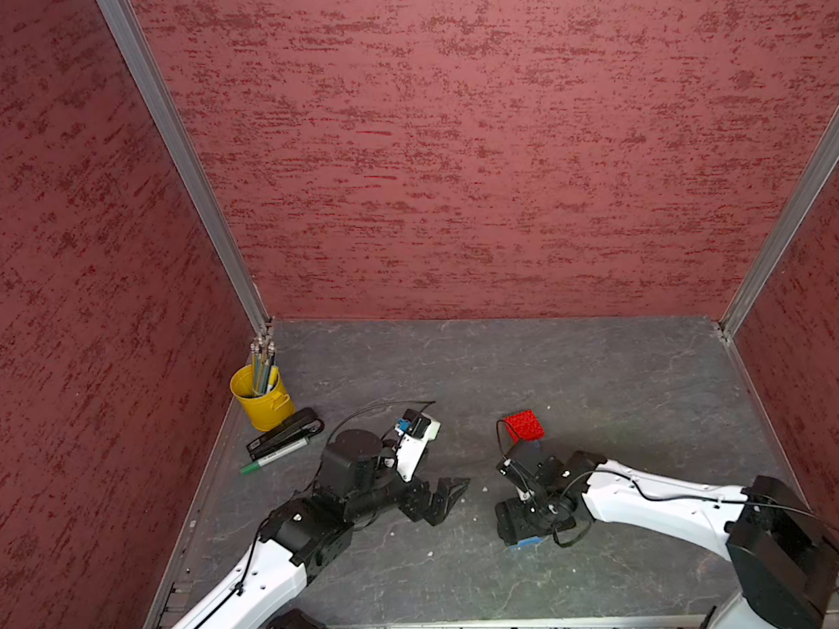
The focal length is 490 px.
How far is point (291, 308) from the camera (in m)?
1.245
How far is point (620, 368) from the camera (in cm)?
115.2
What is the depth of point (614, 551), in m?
0.880
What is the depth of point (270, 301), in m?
1.219
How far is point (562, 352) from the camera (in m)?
1.189
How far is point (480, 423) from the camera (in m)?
1.052
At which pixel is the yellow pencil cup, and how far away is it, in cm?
(266, 411), 98.2 cm
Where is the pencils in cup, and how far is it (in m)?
(264, 368), 0.956 m
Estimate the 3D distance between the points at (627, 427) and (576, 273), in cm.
37.3
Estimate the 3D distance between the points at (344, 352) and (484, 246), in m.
0.419
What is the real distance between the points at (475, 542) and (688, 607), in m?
0.371
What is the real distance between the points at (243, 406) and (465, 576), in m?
0.546
